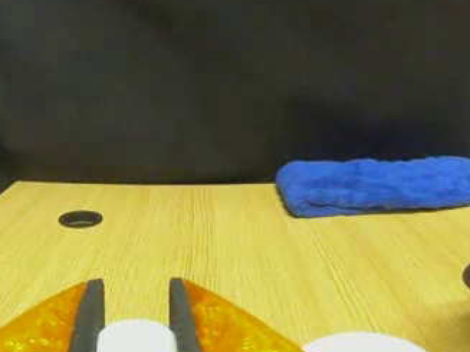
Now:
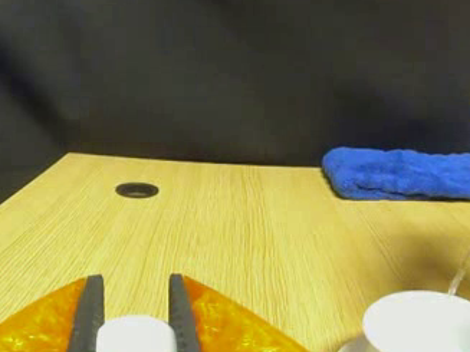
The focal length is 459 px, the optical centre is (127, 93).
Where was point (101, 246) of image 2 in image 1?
[37, 280]
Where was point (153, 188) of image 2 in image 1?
[96, 216]
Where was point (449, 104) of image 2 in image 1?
[404, 110]
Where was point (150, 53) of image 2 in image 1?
[87, 76]
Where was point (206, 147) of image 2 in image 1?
[154, 168]
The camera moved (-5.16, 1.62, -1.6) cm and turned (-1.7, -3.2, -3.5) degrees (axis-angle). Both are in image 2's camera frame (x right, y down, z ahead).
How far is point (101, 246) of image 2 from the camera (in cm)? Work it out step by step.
In image 1: (37, 280)
Lens distortion: too large to triangulate
Depth by eye ~ 43.2 cm
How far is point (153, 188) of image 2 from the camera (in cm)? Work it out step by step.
In image 1: (96, 216)
Lens distortion: too large to triangulate
Depth by eye ~ 60.4 cm
